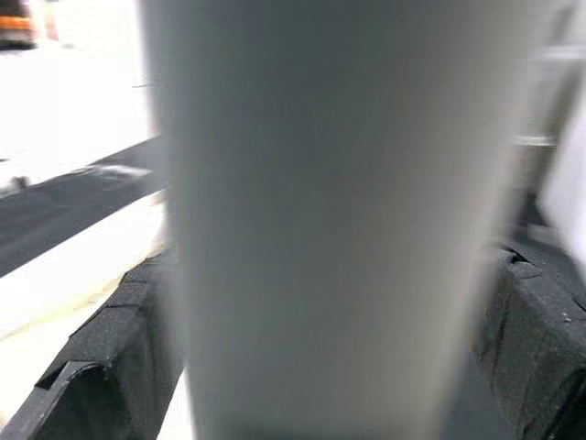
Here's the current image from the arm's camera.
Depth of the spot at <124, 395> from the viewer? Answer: The camera is 62 millimetres from the spot at <124, 395>.
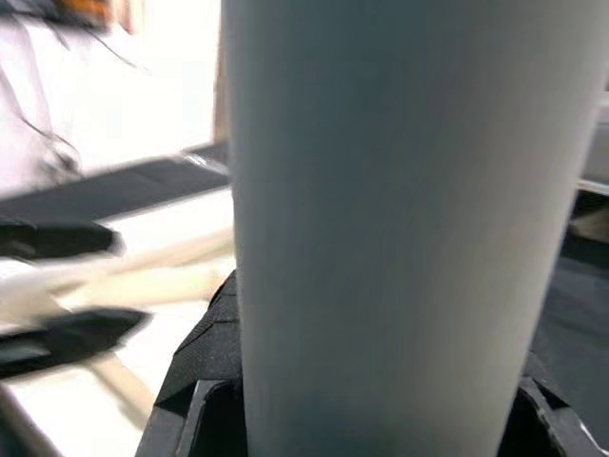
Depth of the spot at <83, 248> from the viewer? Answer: The camera is 230 millimetres from the spot at <83, 248>.
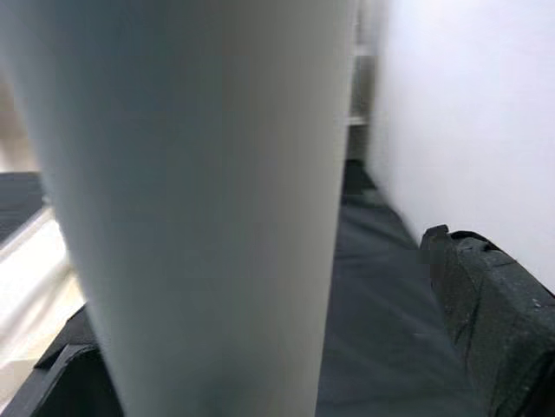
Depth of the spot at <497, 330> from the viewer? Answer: The camera is 67 millimetres from the spot at <497, 330>.
